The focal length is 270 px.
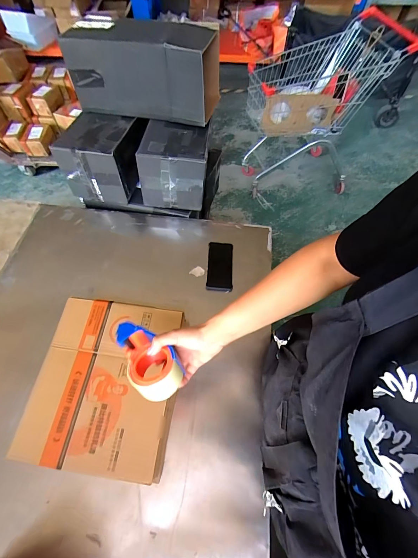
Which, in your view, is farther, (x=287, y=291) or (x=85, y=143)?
(x=85, y=143)

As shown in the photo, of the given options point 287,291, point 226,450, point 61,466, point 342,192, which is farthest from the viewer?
point 342,192

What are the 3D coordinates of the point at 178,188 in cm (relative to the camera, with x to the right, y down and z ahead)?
(-10.1, -29.1, 88.3)

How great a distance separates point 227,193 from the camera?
232.2cm

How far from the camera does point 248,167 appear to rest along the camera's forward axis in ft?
8.116

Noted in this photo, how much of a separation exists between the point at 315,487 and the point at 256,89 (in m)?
2.340

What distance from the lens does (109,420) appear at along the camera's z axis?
56.0cm

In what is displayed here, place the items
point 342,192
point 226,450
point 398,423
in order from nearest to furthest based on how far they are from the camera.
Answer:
point 398,423 → point 226,450 → point 342,192

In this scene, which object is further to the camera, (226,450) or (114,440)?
(226,450)

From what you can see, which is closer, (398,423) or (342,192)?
(398,423)

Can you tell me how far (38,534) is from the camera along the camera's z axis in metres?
0.504

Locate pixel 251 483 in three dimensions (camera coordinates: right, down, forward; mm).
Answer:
(87, 428, 572)

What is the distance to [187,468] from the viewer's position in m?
0.578

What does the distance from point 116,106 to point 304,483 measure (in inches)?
42.61

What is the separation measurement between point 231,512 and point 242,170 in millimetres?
2428

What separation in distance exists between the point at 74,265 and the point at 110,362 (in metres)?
0.357

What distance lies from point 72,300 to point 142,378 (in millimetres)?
379

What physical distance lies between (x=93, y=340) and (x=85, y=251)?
30.3 centimetres

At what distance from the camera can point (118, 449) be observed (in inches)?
21.09

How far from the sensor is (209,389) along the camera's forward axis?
2.125 feet

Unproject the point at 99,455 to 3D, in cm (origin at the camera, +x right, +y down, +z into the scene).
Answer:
(-21.6, 34.8, 52.8)

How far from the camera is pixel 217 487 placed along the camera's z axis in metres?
0.566

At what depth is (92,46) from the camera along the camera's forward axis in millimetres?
840
